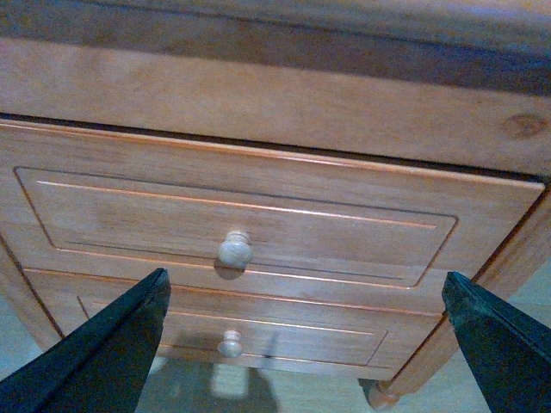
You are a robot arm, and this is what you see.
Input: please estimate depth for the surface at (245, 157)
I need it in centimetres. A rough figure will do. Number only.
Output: 19
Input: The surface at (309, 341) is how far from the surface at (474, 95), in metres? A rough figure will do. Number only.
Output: 0.25
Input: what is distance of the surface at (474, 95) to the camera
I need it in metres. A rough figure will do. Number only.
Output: 0.16
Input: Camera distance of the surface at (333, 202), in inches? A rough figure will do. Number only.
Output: 8
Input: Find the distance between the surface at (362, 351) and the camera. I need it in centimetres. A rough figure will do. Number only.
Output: 33
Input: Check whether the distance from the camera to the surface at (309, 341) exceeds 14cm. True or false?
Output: true
